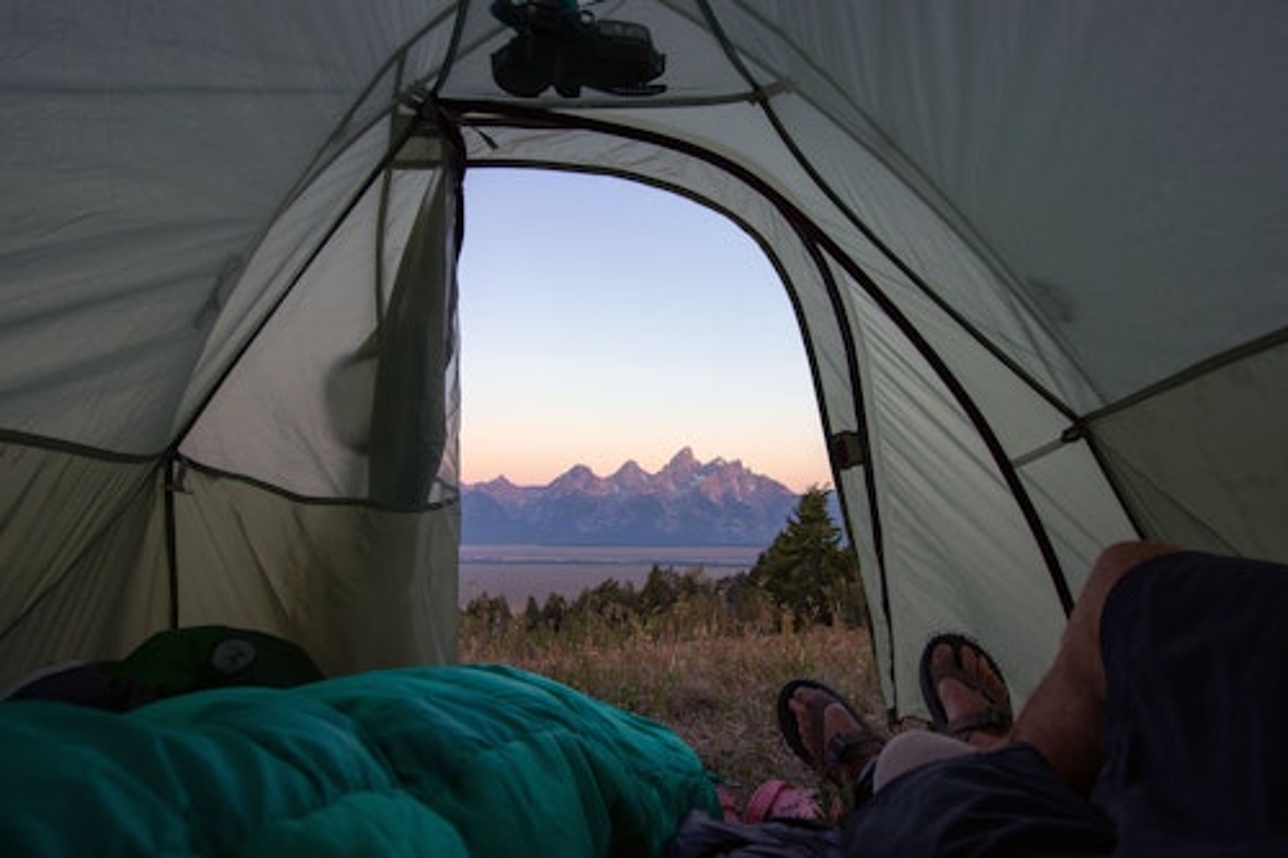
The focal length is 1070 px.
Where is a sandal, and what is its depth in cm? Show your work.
Pixel: (833, 748)
Opposite edges: (781, 689), (864, 766)
Size in the image = √((864 − 781)² + (766 − 689)²) = 113 px
Physical size ≈ 18.0 cm
Distance from the camera = focal length × physical size / size in the image = 1070 × 18.0 / 113 = 170.4 cm
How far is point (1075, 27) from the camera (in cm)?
111.8
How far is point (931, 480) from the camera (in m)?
1.92
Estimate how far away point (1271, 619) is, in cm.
95.2
